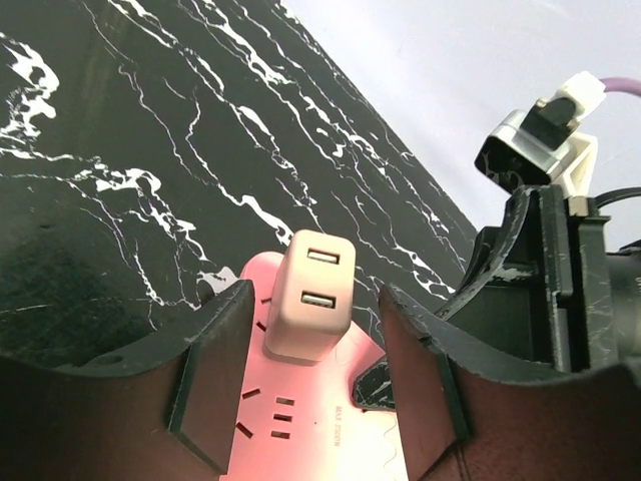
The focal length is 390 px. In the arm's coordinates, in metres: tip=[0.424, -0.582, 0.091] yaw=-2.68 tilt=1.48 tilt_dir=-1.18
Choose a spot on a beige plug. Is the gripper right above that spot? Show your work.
Beige plug: pixel (310, 310)
Going straight down, the gripper lands at: (316, 294)
Error right in the picture ≈ -0.006 m
Error up in the picture ≈ -0.009 m
Picture right, in the arm's axes = (cos(yaw), sin(yaw)) = (cos(-2.68), sin(-2.68)) = (-0.895, -0.445)
Picture up, in the arm's axes = (-sin(yaw), cos(yaw)) = (0.445, -0.895)
Move = error right · picture right + error up · picture up = -0.006 · (-0.895, -0.445) + (-0.009) · (0.445, -0.895) = (0.001, 0.011) m
Goal = tip + move = (0.424, -0.582) + (0.001, 0.011) = (0.425, -0.571) m
Distance to move = √(0.001² + 0.011²) = 0.011 m
Lined up (within 0.02 m)? 0.011 < 0.02, so yes
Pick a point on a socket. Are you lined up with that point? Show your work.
Socket: pixel (301, 430)
Going straight down, the gripper lands at: (316, 294)
Error right in the picture ≈ 0.017 m, after correcting for the viewing angle (in raw pixels, the point is left of the landing spot)
Error up in the picture ≈ -0.042 m
Picture right, in the arm's axes = (cos(yaw), sin(yaw)) = (cos(-2.68), sin(-2.68)) = (-0.895, -0.445)
Picture up, in the arm's axes = (-sin(yaw), cos(yaw)) = (0.445, -0.895)
Move = error right · picture right + error up · picture up = 0.017 · (-0.895, -0.445) + (-0.042) · (0.445, -0.895) = (-0.034, 0.030) m
Goal = tip + move = (0.424, -0.582) + (-0.034, 0.030) = (0.390, -0.552) m
Distance to move = √((-0.034)² + 0.030²) = 0.045 m
Lined up (within 0.02 m)? 0.045 ≥ 0.02, so no
